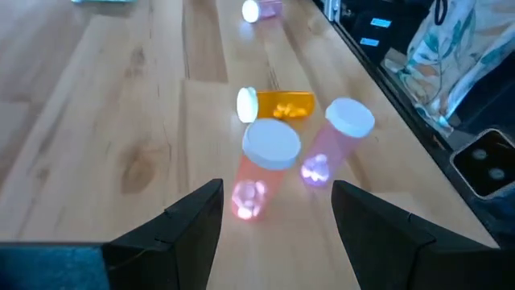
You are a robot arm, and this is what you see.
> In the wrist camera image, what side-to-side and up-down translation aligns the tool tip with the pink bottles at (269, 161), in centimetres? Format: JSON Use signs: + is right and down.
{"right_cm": -0.6, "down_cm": -1.2}
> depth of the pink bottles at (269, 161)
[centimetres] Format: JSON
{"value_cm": 11.1}
